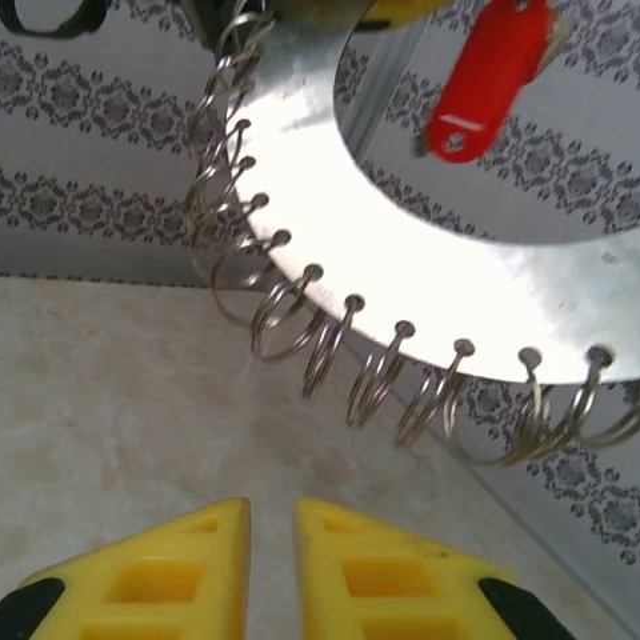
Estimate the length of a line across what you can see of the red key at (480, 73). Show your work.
True span ≈ 2.0 cm
Opposite edges: (456, 62), (518, 91)
Apparent span = √((518 − 456)² + (91 − 62)²) = 68 px
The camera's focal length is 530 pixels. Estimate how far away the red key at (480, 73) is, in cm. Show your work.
Depth = focal length × true span / apparent span = 530 × 2.0 / 68 = 15.6 cm
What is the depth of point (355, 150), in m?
0.816
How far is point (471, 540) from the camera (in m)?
0.527
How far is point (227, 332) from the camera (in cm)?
69.2
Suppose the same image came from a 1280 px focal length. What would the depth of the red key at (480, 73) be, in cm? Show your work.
Depth = focal length × true span / apparent span = 1280 × 2.0 / 68 = 37.6 cm
